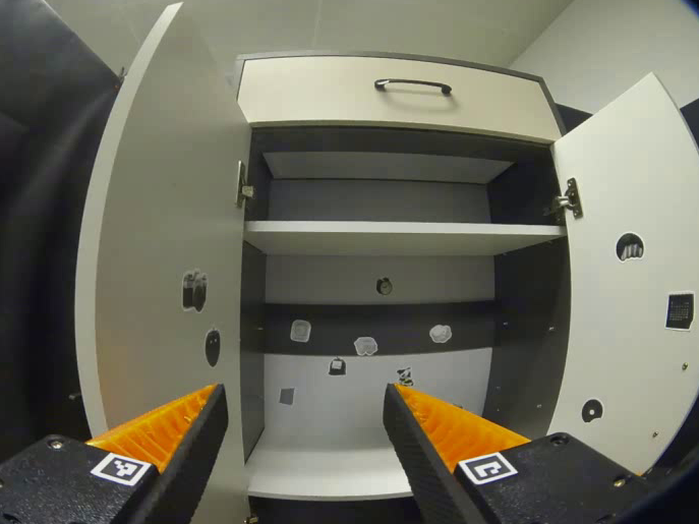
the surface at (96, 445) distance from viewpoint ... 7.0cm
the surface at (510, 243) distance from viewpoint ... 53.8cm
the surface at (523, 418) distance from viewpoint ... 51.3cm
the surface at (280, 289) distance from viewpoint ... 67.3cm
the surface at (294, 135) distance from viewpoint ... 50.3cm
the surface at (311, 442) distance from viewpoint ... 64.2cm
